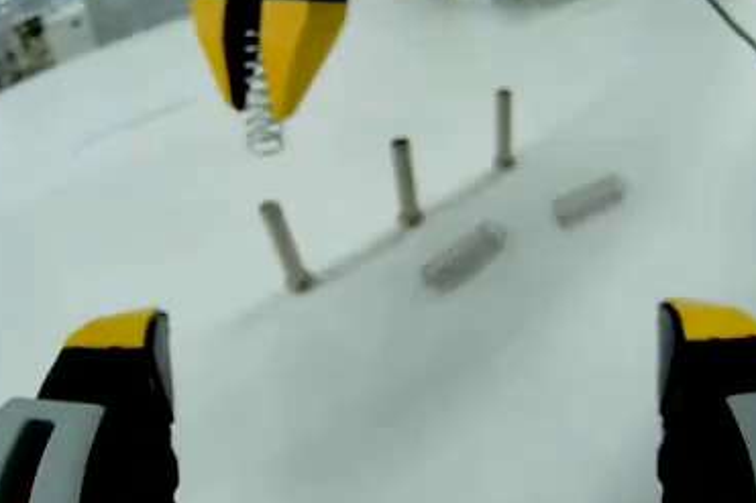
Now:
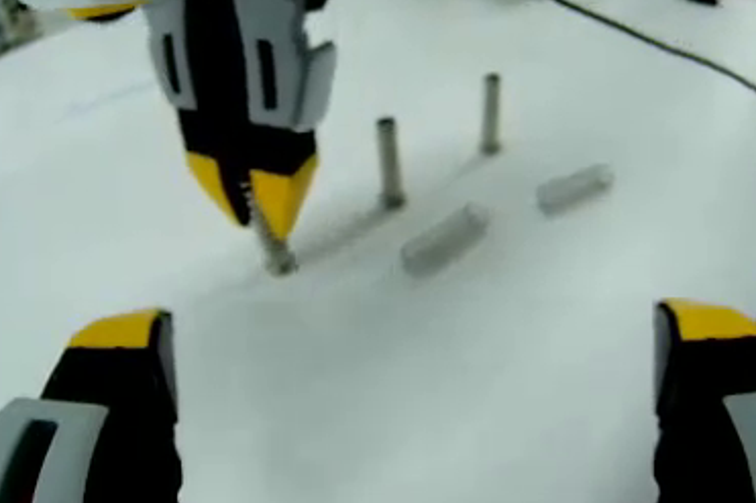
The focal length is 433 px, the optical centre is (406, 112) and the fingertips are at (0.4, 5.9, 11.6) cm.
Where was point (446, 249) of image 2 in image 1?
[462, 265]
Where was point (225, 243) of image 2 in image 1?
[242, 264]
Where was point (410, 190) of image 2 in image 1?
[427, 208]
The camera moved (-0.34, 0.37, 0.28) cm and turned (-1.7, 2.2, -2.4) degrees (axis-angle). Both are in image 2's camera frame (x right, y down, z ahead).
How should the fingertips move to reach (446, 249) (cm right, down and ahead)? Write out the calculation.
In image 1: (462, 265)
Lens distortion: small
With the camera's turn undone = (462, 265) rotated by (1.7, -2.2, 2.4) degrees = (439, 252)
Shift in x = 439 - 446 = -7 px, too small to triangulate
Depth ≈ 22.5 cm
Right of the camera ≈ 2.1 cm
Down from the camera ≈ 7.4 cm
From the fingertips = (right, down, depth) - fingertips = (2.1, 7.4, 22.5) - (0.4, 5.9, 11.6) = (1.7, 1.5, 10.9) cm
Between the fingers? no
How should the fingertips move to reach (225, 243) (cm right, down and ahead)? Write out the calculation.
In image 1: (242, 264)
Lens distortion: too large to triangulate
Depth ≈ 23.6 cm
Right of the camera ≈ -10.9 cm
Down from the camera ≈ 7.9 cm
From the fingertips = (right, down, depth) - fingertips = (-10.9, 7.9, 23.6) - (0.4, 5.9, 11.6) = (-11.3, 2.0, 12.0) cm
Between the fingers? no
